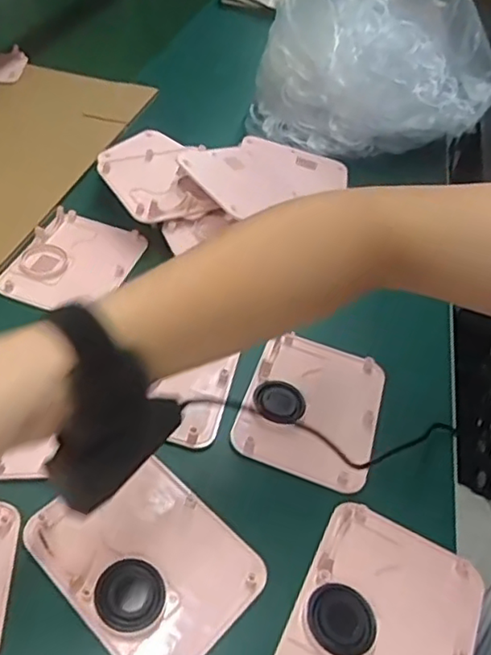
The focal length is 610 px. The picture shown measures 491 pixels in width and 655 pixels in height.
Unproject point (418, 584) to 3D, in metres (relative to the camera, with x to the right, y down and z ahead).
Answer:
(0.104, 0.154, 0.384)

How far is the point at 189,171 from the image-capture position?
55.9cm

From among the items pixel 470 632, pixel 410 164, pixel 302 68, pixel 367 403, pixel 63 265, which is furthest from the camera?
pixel 410 164

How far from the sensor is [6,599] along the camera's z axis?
33.5 cm

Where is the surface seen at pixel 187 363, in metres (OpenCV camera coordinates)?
(-0.029, 0.017, 0.296)

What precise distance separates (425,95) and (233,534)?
55.4 centimetres

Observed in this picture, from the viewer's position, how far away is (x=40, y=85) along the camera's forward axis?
2.441ft

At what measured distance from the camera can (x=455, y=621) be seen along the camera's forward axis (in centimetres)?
37.1

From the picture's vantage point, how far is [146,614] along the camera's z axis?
13.51 inches

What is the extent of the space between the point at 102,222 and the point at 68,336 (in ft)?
1.17

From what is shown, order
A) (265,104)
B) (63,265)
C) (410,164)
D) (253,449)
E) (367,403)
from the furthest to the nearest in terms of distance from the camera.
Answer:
(410,164)
(265,104)
(63,265)
(367,403)
(253,449)

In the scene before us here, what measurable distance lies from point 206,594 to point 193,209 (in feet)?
1.10

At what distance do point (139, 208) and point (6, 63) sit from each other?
0.43 m

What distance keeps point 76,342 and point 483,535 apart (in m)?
0.44

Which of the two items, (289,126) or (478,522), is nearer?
(478,522)

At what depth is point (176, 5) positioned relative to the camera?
1.64 m

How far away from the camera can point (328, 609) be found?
36.0cm

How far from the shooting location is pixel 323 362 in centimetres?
50.0

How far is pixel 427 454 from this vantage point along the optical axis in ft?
1.50

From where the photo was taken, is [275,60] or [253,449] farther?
[275,60]

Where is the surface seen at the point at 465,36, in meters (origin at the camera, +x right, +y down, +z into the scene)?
(0.263, -0.349, 0.726)

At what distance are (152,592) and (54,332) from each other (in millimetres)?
183

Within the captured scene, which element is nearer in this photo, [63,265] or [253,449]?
[253,449]
